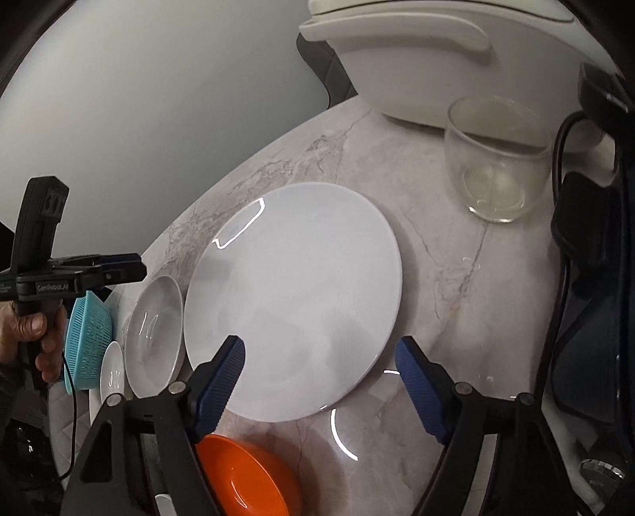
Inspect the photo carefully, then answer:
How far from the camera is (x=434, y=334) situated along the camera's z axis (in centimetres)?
17.6

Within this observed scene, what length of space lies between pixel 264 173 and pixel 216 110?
1.636ft

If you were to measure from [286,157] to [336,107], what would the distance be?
0.13m

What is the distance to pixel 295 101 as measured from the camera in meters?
0.67

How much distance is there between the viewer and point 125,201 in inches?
26.28

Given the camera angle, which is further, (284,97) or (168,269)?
(284,97)

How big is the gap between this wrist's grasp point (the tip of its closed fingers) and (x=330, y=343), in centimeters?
8.2

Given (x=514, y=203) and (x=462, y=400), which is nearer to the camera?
(x=462, y=400)

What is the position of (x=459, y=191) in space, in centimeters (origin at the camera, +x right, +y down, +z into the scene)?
(14.3, -8.3, 20.6)

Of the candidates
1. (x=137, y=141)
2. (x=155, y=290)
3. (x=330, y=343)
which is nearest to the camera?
(x=330, y=343)

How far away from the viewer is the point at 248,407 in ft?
0.62

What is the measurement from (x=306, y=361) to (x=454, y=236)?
0.18 meters

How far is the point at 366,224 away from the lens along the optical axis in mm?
215

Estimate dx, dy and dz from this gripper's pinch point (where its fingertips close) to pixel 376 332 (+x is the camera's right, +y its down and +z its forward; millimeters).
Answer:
(43, 8, 50)

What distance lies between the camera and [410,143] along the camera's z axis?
0.26 metres

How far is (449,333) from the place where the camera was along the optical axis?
0.17 metres

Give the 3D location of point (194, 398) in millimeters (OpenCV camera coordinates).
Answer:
(-43, 43, 68)

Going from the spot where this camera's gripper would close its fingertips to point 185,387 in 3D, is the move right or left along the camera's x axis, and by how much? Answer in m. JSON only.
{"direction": "left", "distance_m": 0.050}

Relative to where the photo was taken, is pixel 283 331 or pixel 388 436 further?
pixel 283 331

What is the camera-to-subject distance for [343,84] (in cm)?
58.8

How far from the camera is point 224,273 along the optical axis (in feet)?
0.96

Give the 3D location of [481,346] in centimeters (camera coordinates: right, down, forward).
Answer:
(12.8, 5.8, 15.4)

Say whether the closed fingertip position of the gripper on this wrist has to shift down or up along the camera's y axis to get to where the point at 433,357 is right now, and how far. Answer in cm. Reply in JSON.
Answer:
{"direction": "down", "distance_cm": 3.0}

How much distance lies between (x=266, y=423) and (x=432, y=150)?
13.82 inches

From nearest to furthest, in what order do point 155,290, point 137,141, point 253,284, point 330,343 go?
1. point 330,343
2. point 253,284
3. point 155,290
4. point 137,141

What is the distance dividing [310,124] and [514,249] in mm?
360

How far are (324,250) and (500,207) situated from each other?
18.7 centimetres
